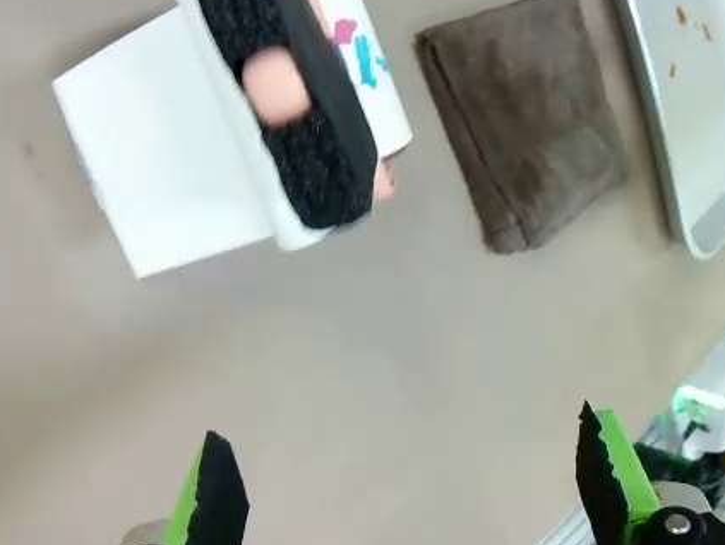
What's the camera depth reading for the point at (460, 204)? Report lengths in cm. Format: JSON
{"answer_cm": 39.9}
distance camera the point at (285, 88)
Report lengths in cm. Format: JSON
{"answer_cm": 15.8}
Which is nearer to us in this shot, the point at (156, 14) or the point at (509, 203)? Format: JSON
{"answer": "point at (156, 14)"}
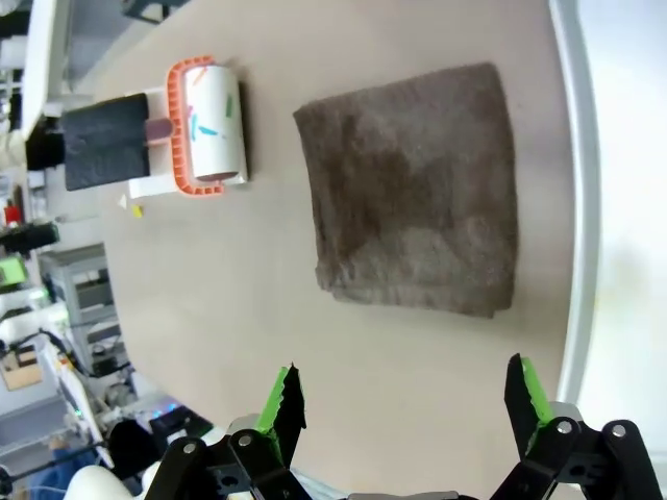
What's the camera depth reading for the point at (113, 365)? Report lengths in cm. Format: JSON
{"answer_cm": 178.2}
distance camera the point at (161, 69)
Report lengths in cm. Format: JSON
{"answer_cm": 42.8}
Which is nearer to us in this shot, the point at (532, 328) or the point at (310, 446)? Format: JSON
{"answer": "point at (532, 328)"}
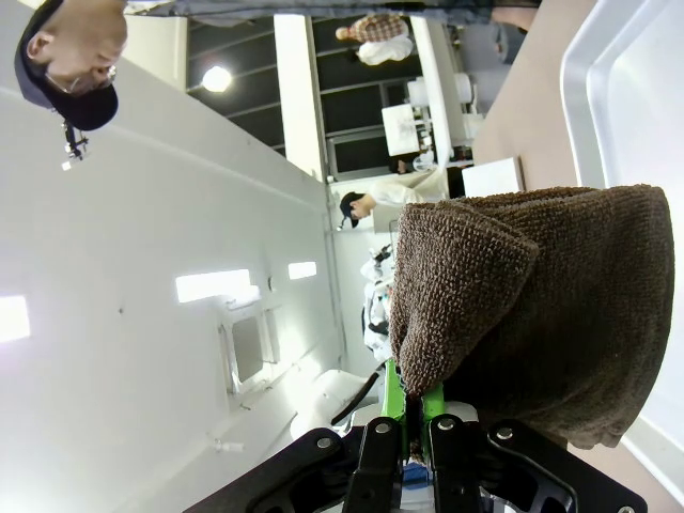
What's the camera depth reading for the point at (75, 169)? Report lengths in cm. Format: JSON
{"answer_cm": 163.6}
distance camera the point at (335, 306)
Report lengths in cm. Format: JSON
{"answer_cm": 584.8}
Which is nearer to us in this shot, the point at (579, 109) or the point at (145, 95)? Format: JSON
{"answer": "point at (579, 109)"}
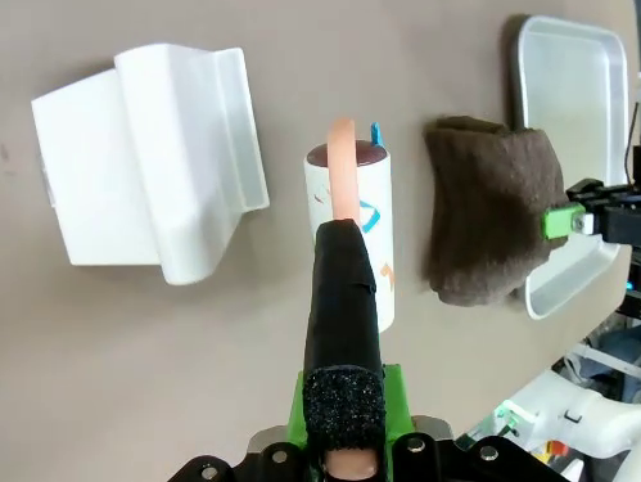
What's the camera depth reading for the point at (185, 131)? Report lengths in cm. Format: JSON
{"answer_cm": 20.4}
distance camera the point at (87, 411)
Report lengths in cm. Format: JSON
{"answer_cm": 28.2}
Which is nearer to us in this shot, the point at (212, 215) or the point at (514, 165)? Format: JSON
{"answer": "point at (212, 215)"}
